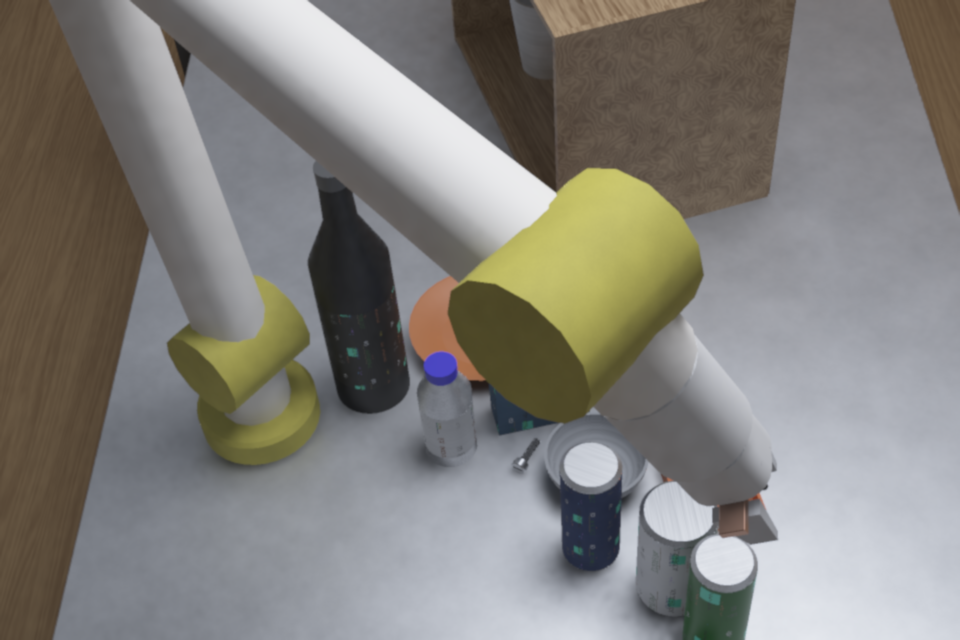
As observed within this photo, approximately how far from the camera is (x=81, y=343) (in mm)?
2668

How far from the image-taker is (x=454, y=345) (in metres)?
1.387

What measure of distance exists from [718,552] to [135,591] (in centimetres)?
53.5

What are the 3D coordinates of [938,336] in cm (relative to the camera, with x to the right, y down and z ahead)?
(46.8, 1.7, 136.0)

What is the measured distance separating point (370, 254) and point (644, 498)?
1.069 feet

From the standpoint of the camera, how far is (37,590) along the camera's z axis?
229.8cm

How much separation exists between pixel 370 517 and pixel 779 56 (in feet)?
2.033

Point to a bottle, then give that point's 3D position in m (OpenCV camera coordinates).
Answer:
(357,303), at (-0.112, -0.015, 1.216)

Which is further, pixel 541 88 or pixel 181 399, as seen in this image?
pixel 541 88

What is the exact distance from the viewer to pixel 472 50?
5.596 ft

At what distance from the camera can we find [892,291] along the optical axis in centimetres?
140.3

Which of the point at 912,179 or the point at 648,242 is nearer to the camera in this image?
the point at 648,242

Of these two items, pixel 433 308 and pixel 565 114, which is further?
pixel 433 308

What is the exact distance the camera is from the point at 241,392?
1215mm

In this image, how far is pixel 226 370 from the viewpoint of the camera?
1200mm

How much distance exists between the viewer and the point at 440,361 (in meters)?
1.215

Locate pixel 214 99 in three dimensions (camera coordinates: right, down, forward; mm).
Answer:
(-336, -279, 1685)

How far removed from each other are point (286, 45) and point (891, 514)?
75.6cm
